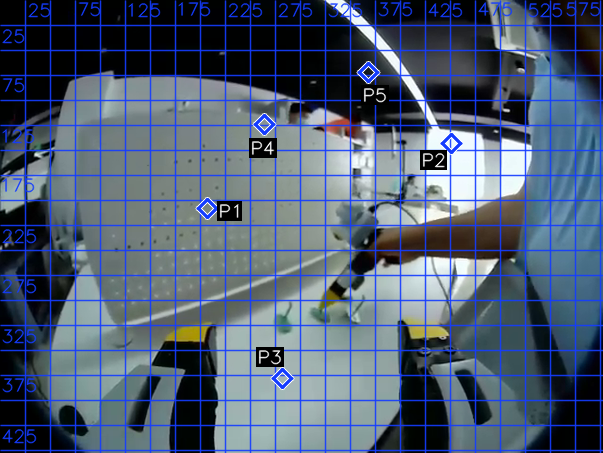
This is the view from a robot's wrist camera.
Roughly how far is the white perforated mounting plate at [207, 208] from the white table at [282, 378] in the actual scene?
0.31 m
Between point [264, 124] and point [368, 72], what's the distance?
3.34 m
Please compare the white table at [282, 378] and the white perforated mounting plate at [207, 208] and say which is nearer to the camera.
The white table
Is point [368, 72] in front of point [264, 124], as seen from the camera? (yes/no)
No
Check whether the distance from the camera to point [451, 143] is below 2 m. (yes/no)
No
